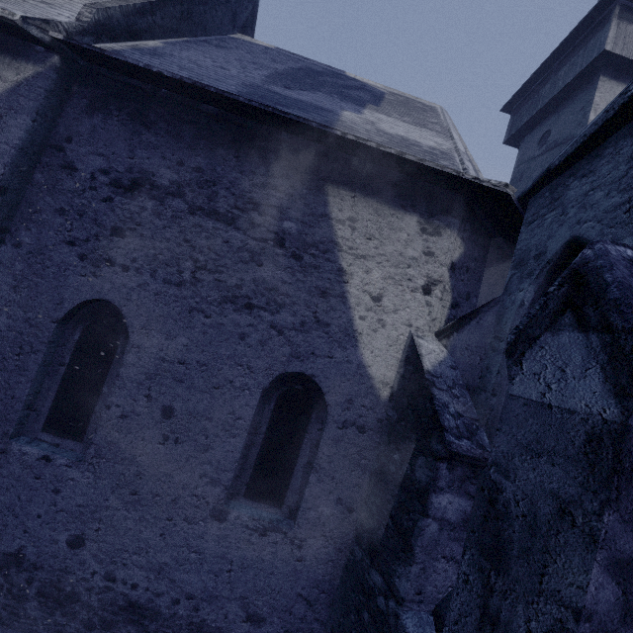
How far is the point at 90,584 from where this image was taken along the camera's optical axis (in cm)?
404

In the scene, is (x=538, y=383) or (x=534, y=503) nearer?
(x=534, y=503)

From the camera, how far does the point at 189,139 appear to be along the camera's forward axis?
15.0 ft

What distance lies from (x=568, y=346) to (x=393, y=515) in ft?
10.4

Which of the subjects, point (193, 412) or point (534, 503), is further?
point (193, 412)

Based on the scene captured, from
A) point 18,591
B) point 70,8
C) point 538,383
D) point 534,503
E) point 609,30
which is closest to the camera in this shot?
point 534,503

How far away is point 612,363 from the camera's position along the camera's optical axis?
1.25 meters

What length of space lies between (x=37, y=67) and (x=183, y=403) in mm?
4840

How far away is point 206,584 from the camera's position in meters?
4.11

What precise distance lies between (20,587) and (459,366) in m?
6.37

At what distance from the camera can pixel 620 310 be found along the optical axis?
4.13 ft

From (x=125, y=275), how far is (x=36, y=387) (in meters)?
1.92

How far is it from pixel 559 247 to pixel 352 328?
8.31ft

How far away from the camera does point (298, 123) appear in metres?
4.11

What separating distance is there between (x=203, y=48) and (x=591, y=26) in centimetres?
1039

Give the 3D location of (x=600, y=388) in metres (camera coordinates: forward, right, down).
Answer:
(1.27, 1.14, 0.29)

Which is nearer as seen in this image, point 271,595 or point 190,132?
point 271,595

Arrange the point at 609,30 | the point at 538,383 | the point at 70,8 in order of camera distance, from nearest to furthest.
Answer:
the point at 538,383, the point at 70,8, the point at 609,30

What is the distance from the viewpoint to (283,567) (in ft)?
13.7

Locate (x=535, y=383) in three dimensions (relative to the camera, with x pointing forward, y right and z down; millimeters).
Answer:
(1512, 1046, 319)

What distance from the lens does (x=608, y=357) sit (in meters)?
1.27

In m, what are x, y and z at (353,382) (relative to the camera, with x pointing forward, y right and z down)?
(4.41, 0.52, 0.92)

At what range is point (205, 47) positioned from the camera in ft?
21.0
